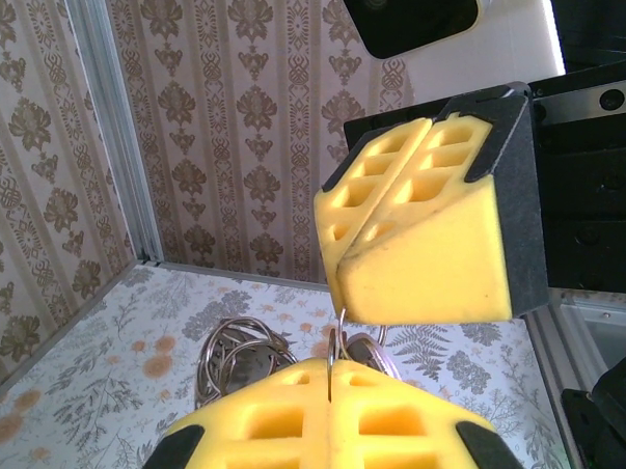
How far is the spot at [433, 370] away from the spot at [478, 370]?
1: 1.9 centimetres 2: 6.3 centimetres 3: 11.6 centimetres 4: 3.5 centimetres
2
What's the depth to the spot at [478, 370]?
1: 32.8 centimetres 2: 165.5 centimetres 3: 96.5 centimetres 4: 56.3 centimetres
4
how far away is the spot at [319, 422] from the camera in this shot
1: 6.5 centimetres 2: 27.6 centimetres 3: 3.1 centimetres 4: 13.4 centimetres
1
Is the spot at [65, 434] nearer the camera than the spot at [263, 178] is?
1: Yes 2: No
1
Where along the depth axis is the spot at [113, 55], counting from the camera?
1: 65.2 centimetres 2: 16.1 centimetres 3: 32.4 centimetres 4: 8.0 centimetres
1
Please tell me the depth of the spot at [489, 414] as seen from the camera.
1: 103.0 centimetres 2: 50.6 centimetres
2
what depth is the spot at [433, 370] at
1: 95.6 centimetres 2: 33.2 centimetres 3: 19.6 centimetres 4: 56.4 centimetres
4
